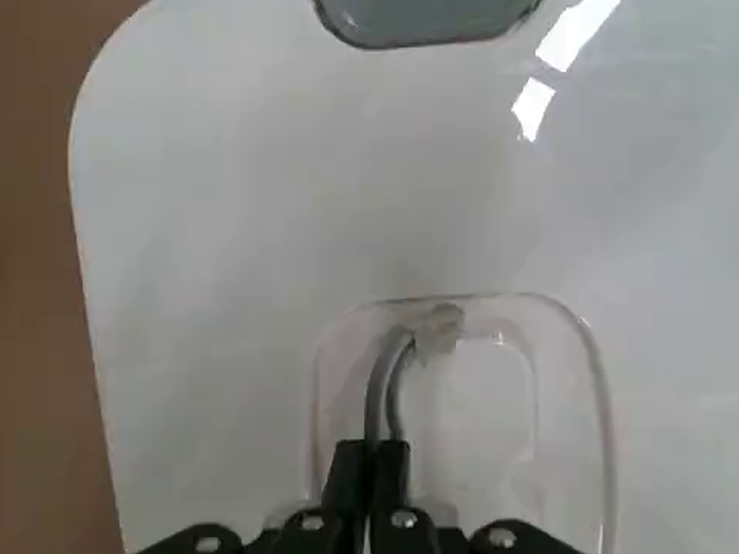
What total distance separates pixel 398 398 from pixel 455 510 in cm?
3.9

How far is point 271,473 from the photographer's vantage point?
0.183 m

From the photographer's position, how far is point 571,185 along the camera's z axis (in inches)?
6.46

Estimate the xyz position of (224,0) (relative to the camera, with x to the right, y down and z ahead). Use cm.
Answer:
(-4.0, -7.7, 16.4)

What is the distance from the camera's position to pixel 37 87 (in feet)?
1.336

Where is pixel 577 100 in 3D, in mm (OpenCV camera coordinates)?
(57, -49, 158)

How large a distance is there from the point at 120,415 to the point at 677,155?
174 millimetres

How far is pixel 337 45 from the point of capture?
161 mm

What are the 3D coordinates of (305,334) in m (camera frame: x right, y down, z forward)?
(-0.019, 0.017, 0.181)

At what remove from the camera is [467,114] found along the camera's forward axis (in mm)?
162

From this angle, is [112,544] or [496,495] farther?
[112,544]

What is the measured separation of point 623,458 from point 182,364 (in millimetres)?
134

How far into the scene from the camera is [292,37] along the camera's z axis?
163 mm

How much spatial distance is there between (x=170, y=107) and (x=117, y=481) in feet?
0.361

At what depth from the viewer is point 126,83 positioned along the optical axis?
0.552ft

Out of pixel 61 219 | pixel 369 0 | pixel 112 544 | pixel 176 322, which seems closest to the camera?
pixel 369 0

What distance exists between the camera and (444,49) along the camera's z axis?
6.17 inches

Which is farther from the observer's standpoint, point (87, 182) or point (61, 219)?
point (61, 219)

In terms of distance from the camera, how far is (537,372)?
0.178 metres

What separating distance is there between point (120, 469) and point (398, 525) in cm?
10.8

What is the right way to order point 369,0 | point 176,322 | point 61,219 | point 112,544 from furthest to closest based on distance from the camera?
1. point 112,544
2. point 61,219
3. point 176,322
4. point 369,0

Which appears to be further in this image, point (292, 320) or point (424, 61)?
point (292, 320)

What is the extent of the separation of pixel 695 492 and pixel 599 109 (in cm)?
11.5
